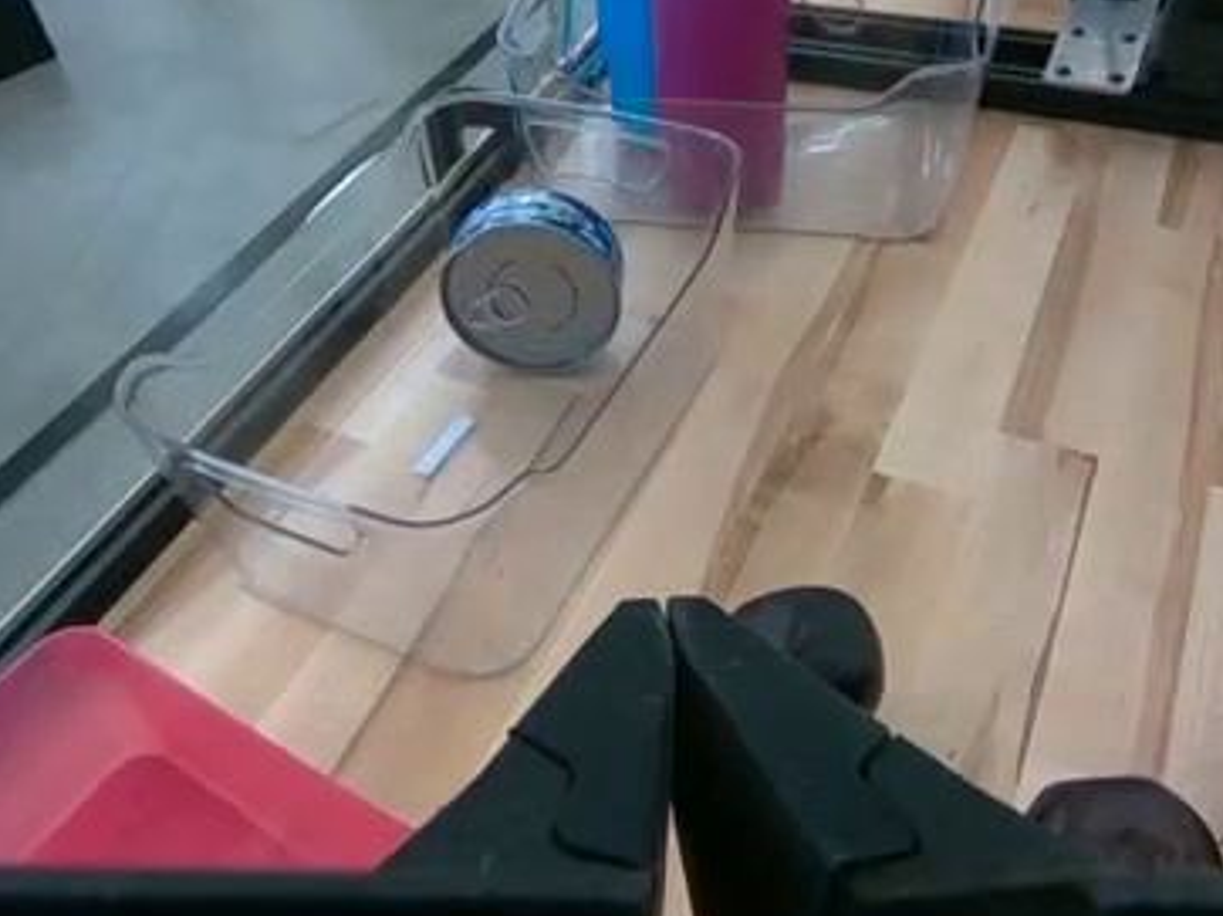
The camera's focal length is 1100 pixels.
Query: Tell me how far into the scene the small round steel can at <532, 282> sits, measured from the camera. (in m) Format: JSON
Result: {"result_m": 0.508}
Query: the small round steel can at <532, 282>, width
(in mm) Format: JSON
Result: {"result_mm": 84}
